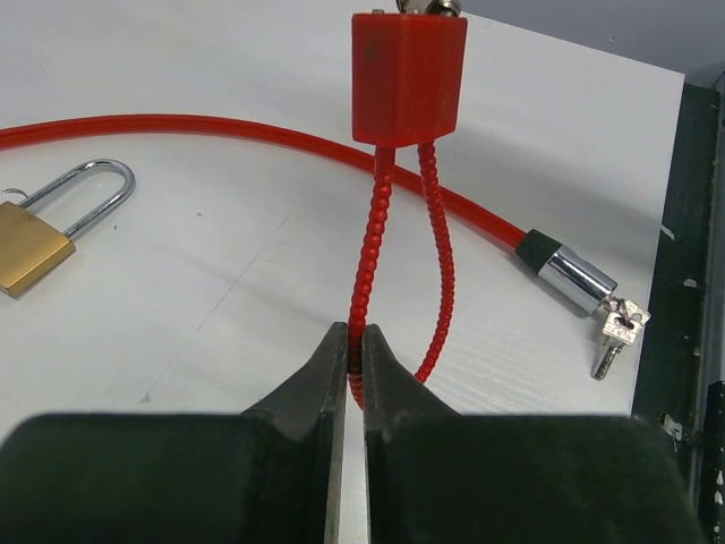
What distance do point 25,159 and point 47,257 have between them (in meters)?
0.12

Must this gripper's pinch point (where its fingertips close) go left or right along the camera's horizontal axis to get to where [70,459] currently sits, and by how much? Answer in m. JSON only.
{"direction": "left", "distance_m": 0.018}

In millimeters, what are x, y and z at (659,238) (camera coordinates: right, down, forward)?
(223, -30, 330)

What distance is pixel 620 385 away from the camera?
247 mm

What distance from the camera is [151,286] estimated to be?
0.889 feet

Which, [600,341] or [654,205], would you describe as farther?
[654,205]

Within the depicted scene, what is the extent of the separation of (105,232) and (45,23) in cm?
29.7

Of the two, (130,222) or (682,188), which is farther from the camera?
(682,188)

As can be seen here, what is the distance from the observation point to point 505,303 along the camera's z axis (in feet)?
0.90

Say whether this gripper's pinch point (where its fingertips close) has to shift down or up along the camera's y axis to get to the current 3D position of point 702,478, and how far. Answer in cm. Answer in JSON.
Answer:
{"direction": "down", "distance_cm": 8.7}

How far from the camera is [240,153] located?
0.34 metres

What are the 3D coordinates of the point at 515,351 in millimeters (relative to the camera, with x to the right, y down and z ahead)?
(88, 43, 256)

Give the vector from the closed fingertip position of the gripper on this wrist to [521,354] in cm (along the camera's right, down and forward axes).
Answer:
(9.4, 2.6, 10.6)

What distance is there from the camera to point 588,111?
1.263ft

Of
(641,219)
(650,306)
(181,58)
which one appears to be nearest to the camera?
(650,306)

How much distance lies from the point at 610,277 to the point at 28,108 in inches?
18.01

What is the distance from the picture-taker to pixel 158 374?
240 millimetres

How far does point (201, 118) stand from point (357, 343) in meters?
0.29

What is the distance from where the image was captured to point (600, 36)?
0.48m

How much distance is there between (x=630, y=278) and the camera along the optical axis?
0.945ft

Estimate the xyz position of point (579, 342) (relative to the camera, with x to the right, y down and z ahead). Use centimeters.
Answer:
(12.7, 3.9, 26.1)

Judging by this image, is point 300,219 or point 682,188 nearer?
point 300,219

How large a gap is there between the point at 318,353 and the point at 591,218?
27.5cm

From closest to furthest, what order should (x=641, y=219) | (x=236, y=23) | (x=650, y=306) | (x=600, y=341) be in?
(x=600, y=341), (x=650, y=306), (x=641, y=219), (x=236, y=23)

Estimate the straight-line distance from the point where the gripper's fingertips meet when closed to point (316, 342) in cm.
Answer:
11.0

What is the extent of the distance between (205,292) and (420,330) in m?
0.13

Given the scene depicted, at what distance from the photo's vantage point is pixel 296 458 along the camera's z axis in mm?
45
